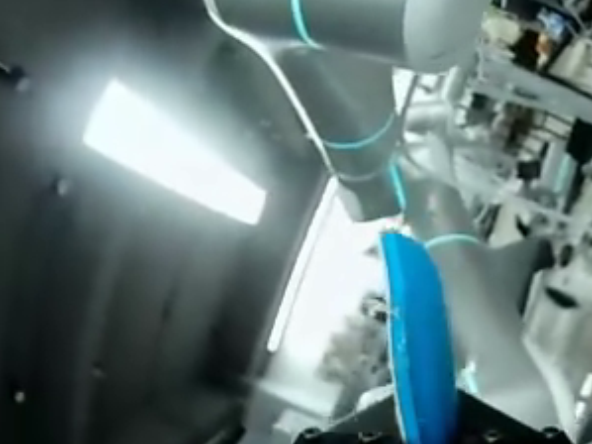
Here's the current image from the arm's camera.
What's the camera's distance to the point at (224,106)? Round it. 377 centimetres
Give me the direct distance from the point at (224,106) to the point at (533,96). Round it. 276 centimetres
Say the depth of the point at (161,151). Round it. 212 centimetres
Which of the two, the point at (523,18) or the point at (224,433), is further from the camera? the point at (224,433)
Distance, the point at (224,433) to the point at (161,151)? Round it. 456 centimetres
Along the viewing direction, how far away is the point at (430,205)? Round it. 48 centimetres
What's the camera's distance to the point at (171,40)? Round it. 272 centimetres
